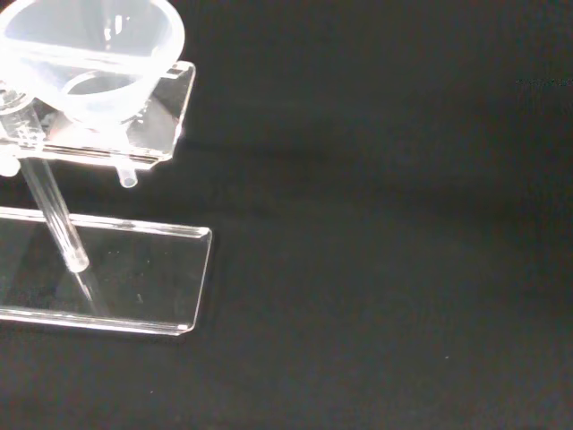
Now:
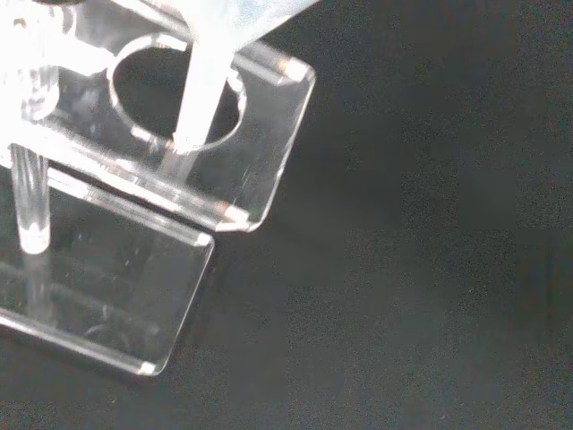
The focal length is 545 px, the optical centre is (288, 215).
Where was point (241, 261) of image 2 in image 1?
[238, 236]
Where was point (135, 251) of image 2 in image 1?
[153, 251]
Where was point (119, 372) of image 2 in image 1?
[160, 337]
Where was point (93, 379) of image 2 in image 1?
[142, 346]
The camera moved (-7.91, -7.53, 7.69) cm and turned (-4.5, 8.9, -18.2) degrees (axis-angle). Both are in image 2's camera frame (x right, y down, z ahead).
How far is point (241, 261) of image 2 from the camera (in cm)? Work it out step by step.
In image 1: (238, 236)
Lens distortion: small
Corrected for the turn = (238, 236) rotated by (4.5, -8.9, 18.2) degrees = (155, 163)
Disparity in y = 163 - 261 = -98 px
Pixels from centre = 163 - 215 = -52 px
Depth = (focal length · move down - pixels from centre · move ahead) / disparity = (545 · (-7.53) - (-52) · 7.69) / (-98) = (-4103.85 - (-399.88)) / (-98) = -3703.97 / (-98) = 37.8 cm
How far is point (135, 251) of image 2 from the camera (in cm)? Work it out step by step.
In image 1: (153, 251)
Lens distortion: small
Corrected for the turn = (153, 251) rotated by (4.5, -8.9, 18.2) degrees = (62, 149)
Disparity in y = 149 - 251 = -102 px
Pixels from centre = 149 - 215 = -66 px
Depth = (focal length · move down - pixels from centre · move ahead) / disparity = (545 · (-7.53) - (-66) · 7.69) / (-102) = (-4103.85 - (-507.54)) / (-102) = -3596.31 / (-102) = 35.3 cm
